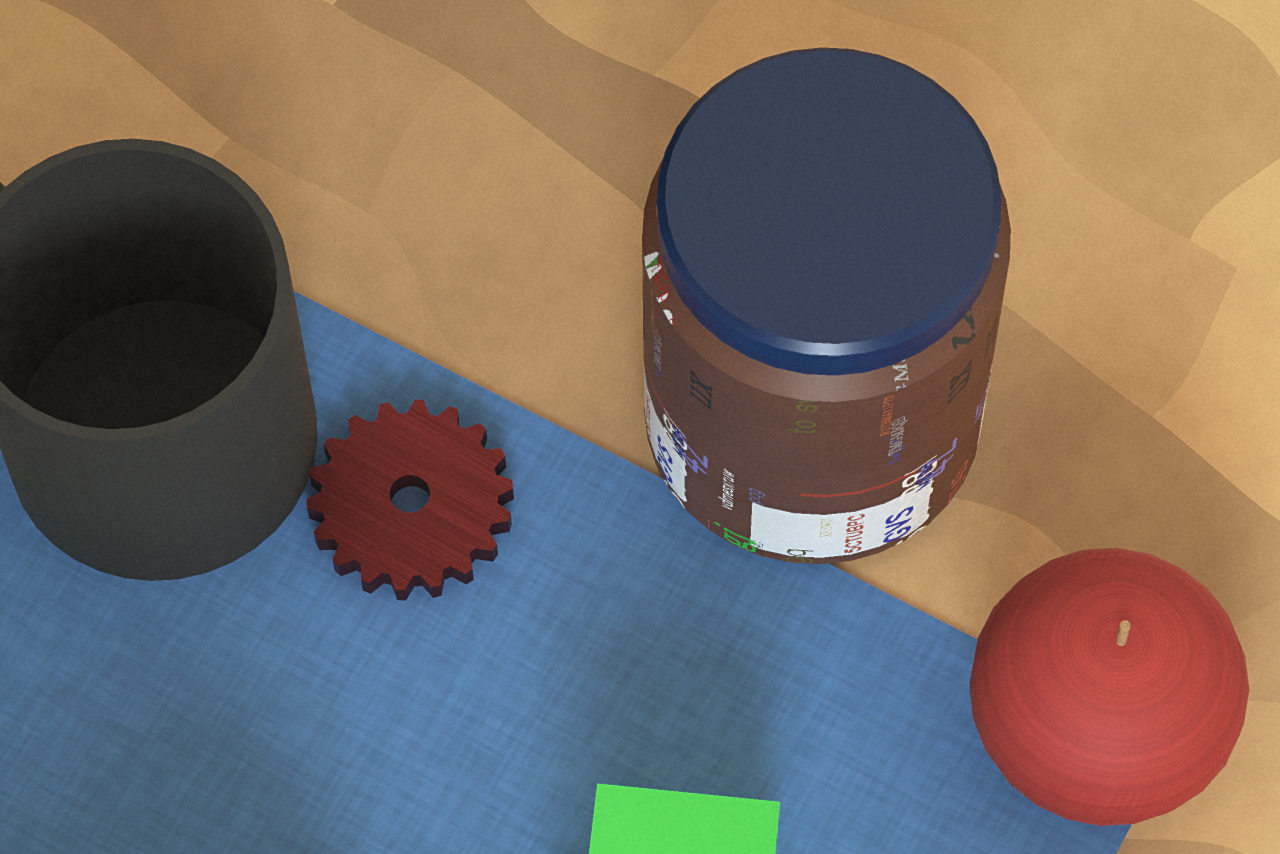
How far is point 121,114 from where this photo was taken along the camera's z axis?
1.14 meters

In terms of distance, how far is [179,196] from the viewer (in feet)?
3.46

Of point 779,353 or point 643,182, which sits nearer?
point 779,353

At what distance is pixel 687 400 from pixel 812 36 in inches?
6.45

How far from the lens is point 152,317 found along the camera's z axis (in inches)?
43.73

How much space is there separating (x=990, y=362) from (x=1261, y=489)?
0.325 feet

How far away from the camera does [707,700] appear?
107.1cm

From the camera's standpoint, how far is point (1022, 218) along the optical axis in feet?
3.70

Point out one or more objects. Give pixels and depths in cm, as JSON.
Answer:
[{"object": "gear", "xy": [425, 531], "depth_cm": 108.2}]

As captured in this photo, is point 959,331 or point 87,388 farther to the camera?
point 87,388

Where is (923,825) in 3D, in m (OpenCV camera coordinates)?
(0.070, 0.099, 1.058)

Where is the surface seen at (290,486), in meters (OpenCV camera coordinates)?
(-0.089, 0.015, 1.081)

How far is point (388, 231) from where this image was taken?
1.13 metres

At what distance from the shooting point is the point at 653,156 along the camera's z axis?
1.14 metres

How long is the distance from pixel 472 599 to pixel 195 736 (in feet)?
0.26

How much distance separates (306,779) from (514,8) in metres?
0.23

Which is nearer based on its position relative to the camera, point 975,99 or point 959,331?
point 959,331

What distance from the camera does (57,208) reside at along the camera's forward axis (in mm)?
1051
